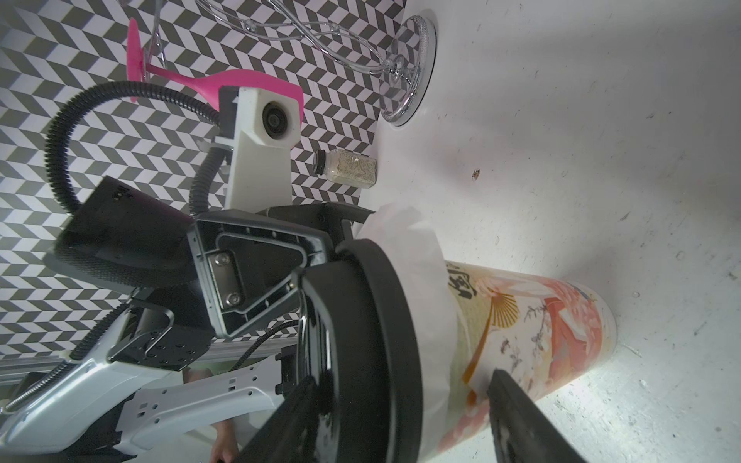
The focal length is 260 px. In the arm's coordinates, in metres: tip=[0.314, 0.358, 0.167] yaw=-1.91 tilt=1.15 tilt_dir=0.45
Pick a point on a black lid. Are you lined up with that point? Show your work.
Black lid: at (320, 156)
Spot straight below the gripper: (382, 384)
Gap right in the image ≈ -0.318 m
Gap up in the image ≈ 0.260 m
Image right, in the arm's axes = (cos(yaw), sin(yaw)) = (cos(-1.91), sin(-1.91)) = (-0.333, -0.943)
Image up, in the arm's axes = (-sin(yaw), cos(yaw)) = (0.943, -0.333)
Move = gap right × image right + gap up × image up = -0.318 × (-0.333, -0.943) + 0.260 × (0.943, -0.333) = (0.351, 0.213) m
New position = tip + move = (0.314, 0.358) + (0.351, 0.213) = (0.665, 0.571) m
Distance to move = √(0.351² + 0.213²) = 0.411 m
Lined up (within 0.02 m)? 0.411 ≥ 0.02, so no
